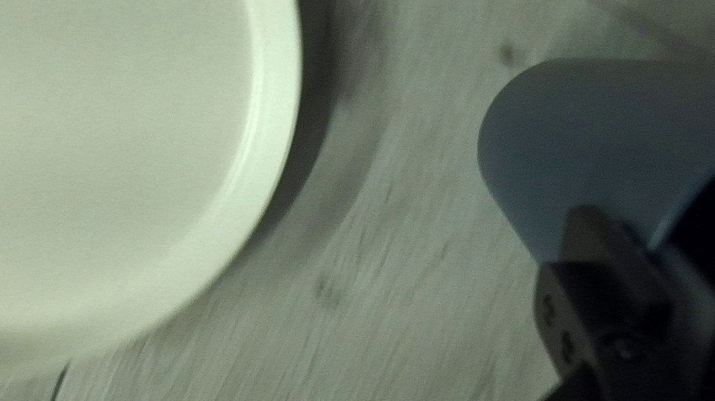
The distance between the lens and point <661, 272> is 13.8 centimeters.
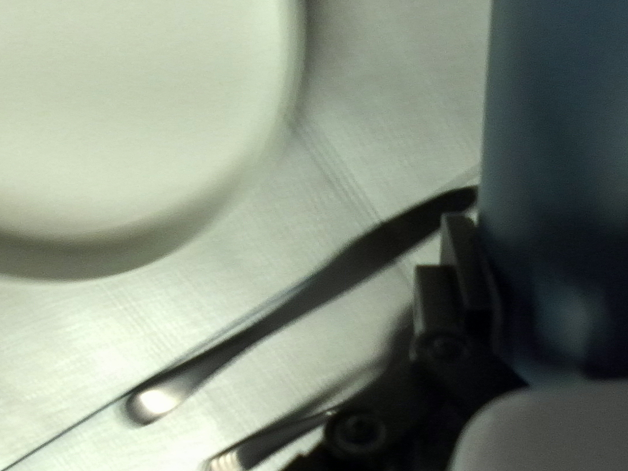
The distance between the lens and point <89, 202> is 32.2 centimeters.
